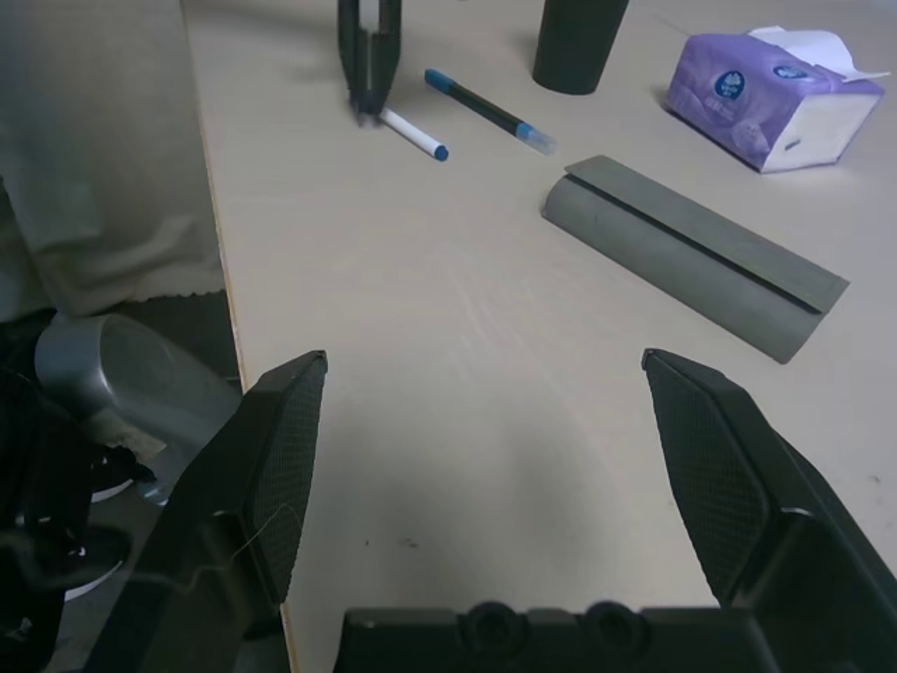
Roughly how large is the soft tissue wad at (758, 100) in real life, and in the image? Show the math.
Physical size ≈ 14.9 cm
Endpoints: (678, 64), (848, 141)
Size in pixels = √((848 − 678)² + (141 − 64)²) = 187 px
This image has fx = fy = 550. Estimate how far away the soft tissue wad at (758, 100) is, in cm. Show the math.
Depth = focal length × physical size ÷ size in pixels = 550 × 14.9 ÷ 187 = 43.8 cm
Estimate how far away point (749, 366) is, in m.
0.274
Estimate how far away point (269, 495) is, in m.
0.089
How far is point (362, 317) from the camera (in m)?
0.264
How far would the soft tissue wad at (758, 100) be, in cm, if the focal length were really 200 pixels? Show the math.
Depth = focal length × physical size ÷ size in pixels = 200 × 14.9 ÷ 187 = 15.9 cm
